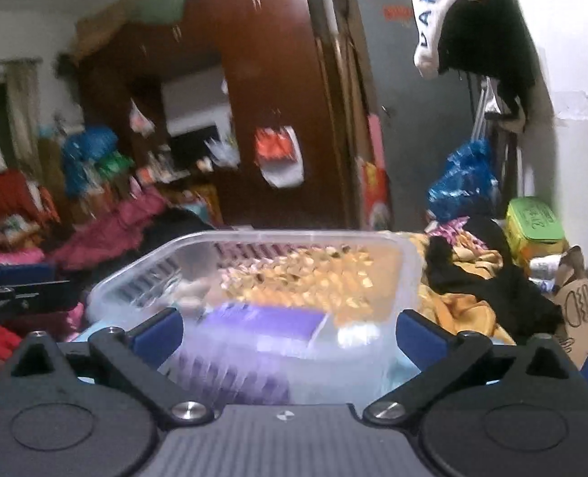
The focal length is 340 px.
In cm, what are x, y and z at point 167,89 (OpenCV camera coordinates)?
(-133.4, -157.5, 315.3)

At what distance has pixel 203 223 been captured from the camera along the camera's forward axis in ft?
5.133

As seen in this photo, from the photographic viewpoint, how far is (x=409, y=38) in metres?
2.168

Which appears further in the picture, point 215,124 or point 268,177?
point 215,124

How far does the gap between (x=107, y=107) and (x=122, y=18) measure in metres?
0.965

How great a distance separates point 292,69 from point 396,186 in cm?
122.0

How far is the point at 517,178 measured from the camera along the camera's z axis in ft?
4.260

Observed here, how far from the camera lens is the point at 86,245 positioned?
128.8 cm

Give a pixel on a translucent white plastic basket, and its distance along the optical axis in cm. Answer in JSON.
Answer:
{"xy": [403, 265], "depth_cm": 28.7}

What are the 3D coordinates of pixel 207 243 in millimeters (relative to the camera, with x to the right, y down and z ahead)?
(-109, 7, 416)

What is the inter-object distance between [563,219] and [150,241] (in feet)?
5.118

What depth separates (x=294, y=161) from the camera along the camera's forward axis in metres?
2.448

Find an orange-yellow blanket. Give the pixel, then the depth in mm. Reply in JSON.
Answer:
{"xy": [466, 305], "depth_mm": 765}

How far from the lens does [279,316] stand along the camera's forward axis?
30.0 centimetres

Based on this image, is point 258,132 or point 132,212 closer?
point 132,212

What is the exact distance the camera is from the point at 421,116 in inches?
93.42

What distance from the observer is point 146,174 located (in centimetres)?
303.2

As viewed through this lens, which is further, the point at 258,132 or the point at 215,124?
the point at 215,124

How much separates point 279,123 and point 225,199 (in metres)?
0.802
